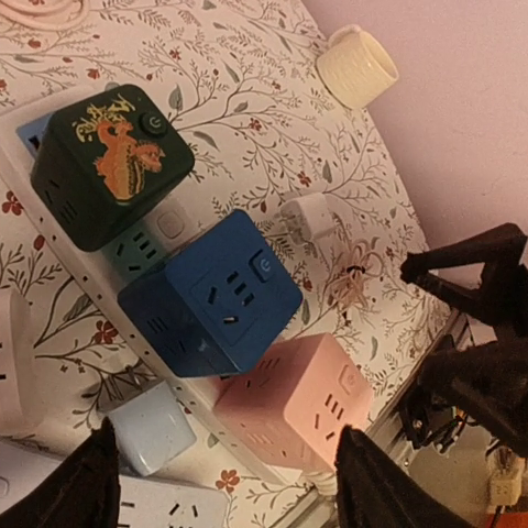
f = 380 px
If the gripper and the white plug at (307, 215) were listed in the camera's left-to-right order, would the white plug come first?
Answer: No.
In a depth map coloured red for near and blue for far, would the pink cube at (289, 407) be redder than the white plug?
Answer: Yes.
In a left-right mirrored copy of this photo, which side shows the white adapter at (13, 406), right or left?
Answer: Right.
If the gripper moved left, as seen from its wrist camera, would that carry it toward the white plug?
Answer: No.
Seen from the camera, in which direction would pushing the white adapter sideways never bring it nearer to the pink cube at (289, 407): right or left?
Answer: Left.
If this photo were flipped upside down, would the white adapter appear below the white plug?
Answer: No.
